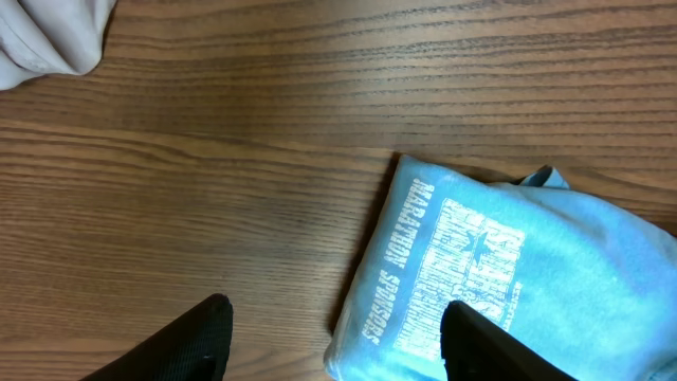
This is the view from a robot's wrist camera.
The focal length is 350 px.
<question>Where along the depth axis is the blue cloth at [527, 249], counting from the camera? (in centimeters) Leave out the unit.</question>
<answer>18.4</answer>
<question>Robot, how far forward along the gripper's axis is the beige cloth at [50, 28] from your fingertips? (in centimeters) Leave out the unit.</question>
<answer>10.8</answer>
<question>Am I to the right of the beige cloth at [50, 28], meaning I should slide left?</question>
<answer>Yes</answer>
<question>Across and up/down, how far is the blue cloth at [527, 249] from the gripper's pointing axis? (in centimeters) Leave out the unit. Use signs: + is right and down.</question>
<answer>+10.2, +3.7</answer>
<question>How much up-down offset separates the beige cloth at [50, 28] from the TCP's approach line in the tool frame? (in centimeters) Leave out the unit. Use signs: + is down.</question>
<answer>-7.1</answer>
